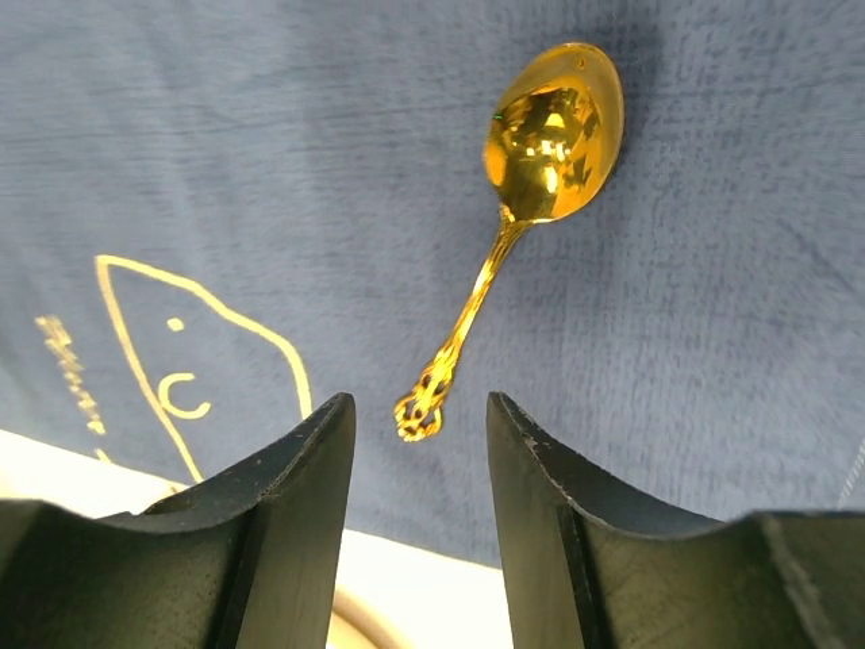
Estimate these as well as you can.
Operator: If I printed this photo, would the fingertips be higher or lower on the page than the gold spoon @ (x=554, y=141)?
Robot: lower
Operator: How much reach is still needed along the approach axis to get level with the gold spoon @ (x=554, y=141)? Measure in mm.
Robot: 35 millimetres
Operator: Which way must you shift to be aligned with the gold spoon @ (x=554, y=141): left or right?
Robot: right
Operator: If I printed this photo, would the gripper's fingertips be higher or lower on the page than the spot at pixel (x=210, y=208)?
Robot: lower
